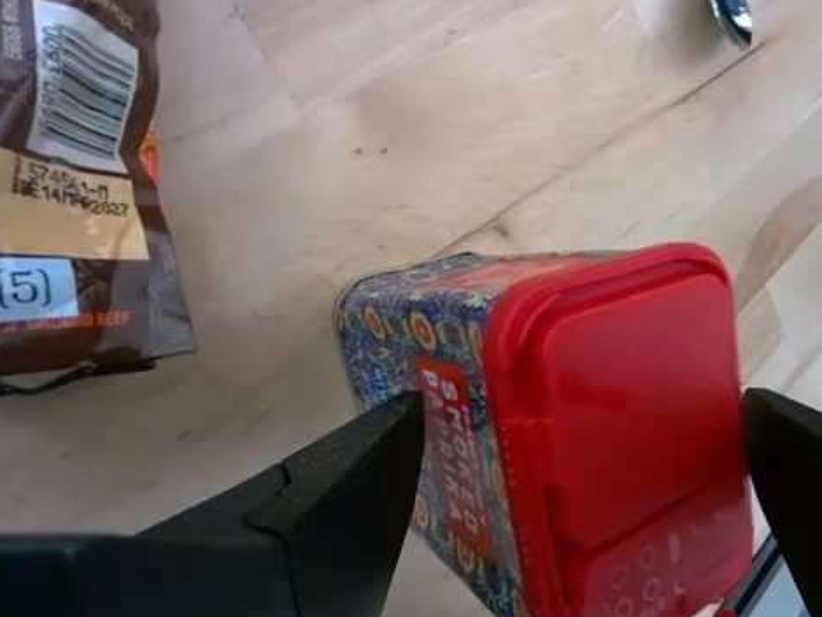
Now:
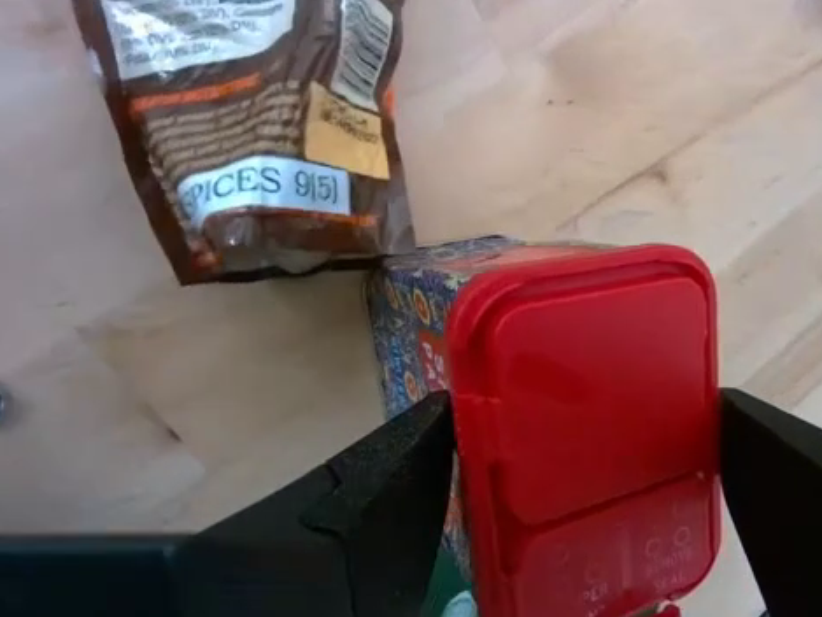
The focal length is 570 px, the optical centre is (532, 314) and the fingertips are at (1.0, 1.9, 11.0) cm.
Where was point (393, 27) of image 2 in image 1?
[140, 64]
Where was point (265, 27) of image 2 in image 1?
out of view
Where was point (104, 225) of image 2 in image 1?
out of view
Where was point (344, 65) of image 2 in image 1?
[53, 117]
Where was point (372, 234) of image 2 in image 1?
[125, 334]
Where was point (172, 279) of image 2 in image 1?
out of view
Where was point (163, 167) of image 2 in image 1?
out of view
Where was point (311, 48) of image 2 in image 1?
out of view
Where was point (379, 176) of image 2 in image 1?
[131, 256]
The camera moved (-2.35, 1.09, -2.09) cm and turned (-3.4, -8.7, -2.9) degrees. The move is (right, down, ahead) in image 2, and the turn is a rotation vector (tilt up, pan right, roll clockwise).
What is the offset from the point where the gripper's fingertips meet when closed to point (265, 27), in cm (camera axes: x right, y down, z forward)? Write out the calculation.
In image 1: out of view, so can't triangulate
Depth ≈ 11.3 cm
Right of the camera ≈ -5.4 cm
Down from the camera ≈ -5.8 cm
Offset = (right, down, depth) - fingertips = (-5.4, -5.8, 11.3) - (1.0, 1.9, 11.0) = (-6.4, -7.7, 0.3) cm
Would closing now pinch that exact spot? no
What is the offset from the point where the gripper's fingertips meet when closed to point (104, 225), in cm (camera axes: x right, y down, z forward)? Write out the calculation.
In image 1: out of view, so can't triangulate
Depth ≈ 12.3 cm
Right of the camera ≈ -9.4 cm
Down from the camera ≈ -1.9 cm
Offset = (right, down, depth) - fingertips = (-9.4, -1.9, 12.3) - (1.0, 1.9, 11.0) = (-10.4, -3.8, 1.3) cm
Would closing now pinch that exact spot? no
